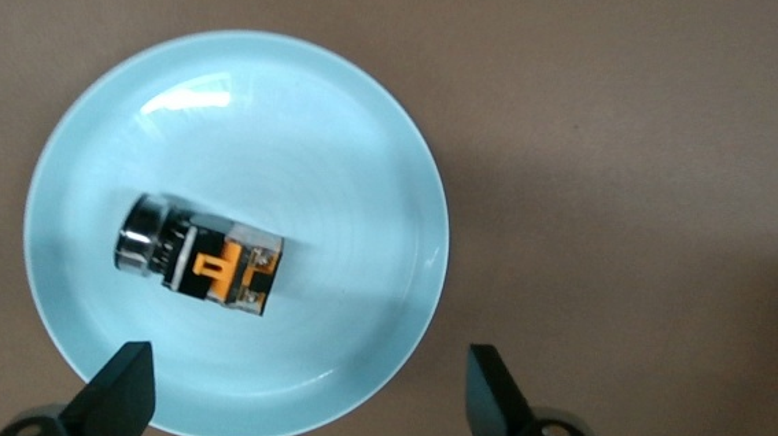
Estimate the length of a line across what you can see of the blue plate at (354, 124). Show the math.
Physical size: about 18.6 cm
Edge pixels: (63, 118), (412, 352)
Apparent size = sqrt((412 - 63)^2 + (352 - 118)^2) = 420 px
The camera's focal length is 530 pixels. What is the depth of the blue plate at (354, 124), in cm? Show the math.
Depth = focal length * physical size / apparent size = 530 * 18.6 / 420 = 23.5 cm
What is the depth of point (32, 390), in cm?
25.1
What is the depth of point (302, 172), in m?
0.249
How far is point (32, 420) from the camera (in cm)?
10.7
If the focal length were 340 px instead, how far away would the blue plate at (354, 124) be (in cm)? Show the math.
Depth = focal length * physical size / apparent size = 340 * 18.6 / 420 = 15.1 cm
